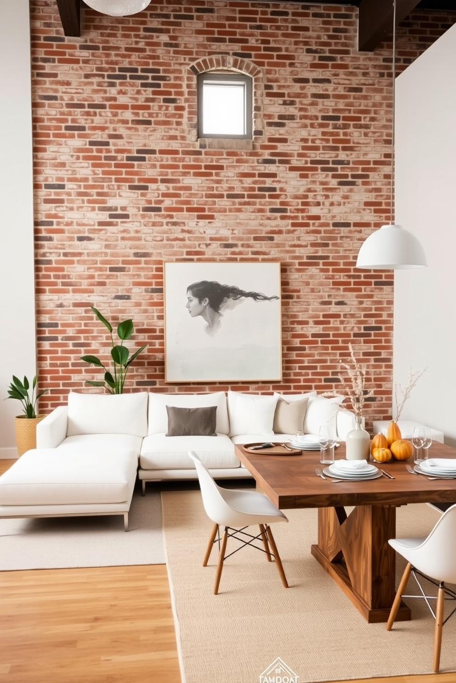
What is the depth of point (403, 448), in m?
3.365
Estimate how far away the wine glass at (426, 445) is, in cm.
329.7
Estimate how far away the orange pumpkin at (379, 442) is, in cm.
341.4
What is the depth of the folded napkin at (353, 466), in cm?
305.3
